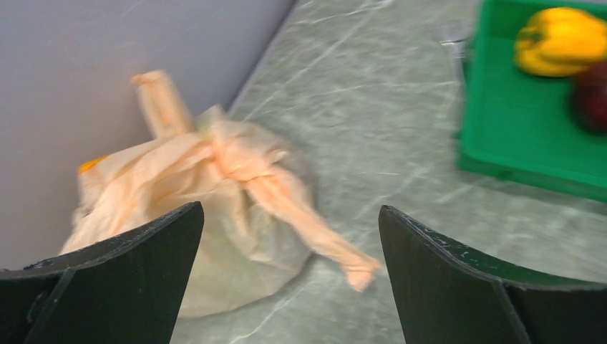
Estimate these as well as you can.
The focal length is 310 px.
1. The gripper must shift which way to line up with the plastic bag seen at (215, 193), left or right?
Left
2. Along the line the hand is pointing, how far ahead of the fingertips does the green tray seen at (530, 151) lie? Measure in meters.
0.186 meters
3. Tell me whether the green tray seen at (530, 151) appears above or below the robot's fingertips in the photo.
Above
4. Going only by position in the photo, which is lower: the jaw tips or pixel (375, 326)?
Pixel (375, 326)
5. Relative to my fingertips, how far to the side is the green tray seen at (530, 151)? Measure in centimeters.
Right 29.0 centimeters
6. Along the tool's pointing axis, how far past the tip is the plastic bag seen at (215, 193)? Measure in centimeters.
8.8 centimeters
